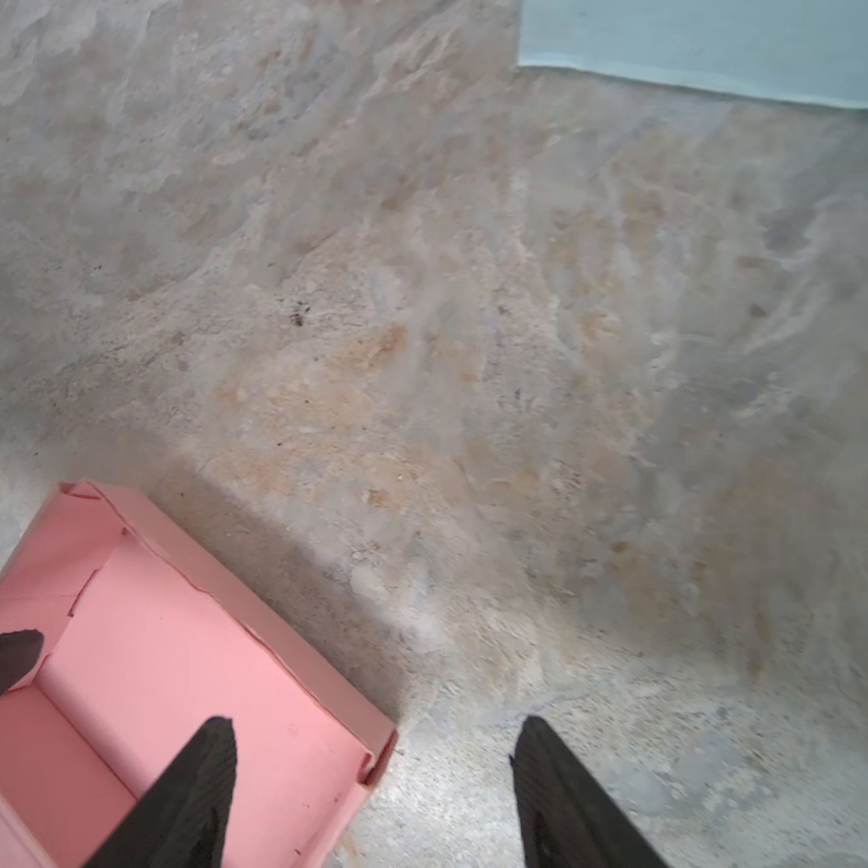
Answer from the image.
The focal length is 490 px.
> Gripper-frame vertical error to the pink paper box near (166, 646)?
3.0 inches down
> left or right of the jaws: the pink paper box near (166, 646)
left
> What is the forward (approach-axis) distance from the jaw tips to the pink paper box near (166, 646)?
4.0 inches
